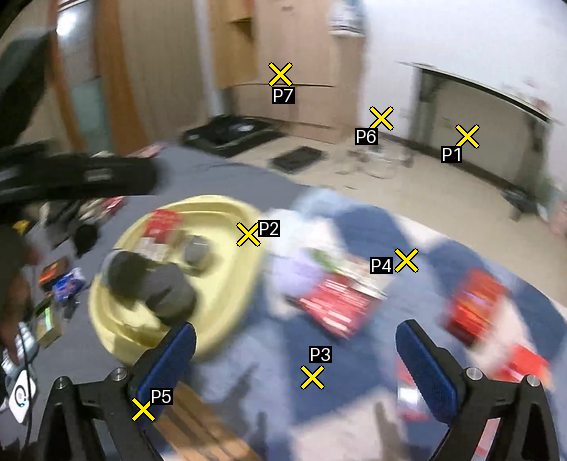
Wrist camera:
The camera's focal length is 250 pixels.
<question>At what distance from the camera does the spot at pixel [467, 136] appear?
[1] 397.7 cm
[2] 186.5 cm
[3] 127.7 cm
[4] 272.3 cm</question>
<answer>3</answer>
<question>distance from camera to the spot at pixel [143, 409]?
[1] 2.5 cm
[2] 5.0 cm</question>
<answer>2</answer>
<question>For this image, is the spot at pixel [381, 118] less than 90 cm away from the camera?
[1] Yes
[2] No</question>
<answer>2</answer>
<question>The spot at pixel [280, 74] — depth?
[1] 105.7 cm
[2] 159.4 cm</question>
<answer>2</answer>
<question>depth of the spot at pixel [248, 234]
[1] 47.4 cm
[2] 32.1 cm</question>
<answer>2</answer>
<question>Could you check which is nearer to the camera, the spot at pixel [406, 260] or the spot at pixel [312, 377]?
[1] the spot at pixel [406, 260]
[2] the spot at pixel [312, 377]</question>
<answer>2</answer>
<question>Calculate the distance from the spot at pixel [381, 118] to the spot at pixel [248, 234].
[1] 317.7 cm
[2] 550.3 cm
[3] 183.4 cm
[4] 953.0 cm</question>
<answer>3</answer>
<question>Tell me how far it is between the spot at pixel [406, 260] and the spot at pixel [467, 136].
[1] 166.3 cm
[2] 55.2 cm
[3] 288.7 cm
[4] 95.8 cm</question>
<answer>1</answer>
